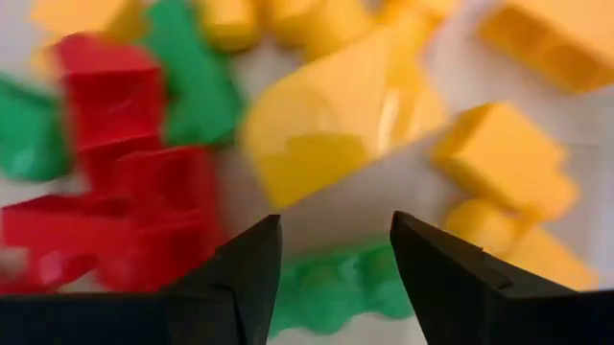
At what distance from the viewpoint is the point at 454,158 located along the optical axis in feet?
0.442

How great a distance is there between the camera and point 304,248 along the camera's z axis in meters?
0.162

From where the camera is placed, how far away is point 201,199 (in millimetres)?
130

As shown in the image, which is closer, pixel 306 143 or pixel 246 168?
pixel 306 143

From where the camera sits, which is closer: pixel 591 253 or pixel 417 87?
pixel 417 87

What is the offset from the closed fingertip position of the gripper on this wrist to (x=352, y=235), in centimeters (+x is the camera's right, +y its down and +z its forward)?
(1.3, 1.3, 5.3)

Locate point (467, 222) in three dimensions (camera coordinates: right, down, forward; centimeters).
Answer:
(7.2, 2.2, 13.9)

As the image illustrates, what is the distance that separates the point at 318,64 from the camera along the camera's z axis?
10.0cm

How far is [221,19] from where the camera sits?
0.434 feet

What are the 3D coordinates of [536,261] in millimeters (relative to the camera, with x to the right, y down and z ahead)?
(98, 37, 132)

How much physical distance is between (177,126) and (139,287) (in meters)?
0.070

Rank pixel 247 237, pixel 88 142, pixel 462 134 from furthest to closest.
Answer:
pixel 462 134 > pixel 88 142 > pixel 247 237

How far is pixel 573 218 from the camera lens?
0.162 metres

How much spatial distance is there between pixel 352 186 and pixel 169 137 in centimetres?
9.0

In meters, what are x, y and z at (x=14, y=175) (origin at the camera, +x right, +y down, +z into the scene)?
(-0.131, 0.001, 0.138)

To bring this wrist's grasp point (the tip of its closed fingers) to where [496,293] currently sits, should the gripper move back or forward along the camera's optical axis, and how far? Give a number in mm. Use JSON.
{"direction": "back", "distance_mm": 51}

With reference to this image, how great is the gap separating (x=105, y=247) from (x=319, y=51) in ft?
0.411

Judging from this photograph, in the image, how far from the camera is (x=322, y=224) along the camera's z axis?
16.2 cm

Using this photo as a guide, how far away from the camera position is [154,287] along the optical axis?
0.128 meters

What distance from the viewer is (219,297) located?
55 millimetres

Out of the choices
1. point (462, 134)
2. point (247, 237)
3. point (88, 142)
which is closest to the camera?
point (247, 237)

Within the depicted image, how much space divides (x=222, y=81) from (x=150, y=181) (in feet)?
0.168

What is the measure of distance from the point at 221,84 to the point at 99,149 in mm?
54

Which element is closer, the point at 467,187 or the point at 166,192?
the point at 166,192

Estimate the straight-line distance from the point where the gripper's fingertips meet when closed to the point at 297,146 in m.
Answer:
0.032

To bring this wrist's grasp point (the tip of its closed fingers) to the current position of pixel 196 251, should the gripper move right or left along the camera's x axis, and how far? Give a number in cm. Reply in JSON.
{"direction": "left", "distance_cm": 5.7}

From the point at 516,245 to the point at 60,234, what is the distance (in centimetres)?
19.6
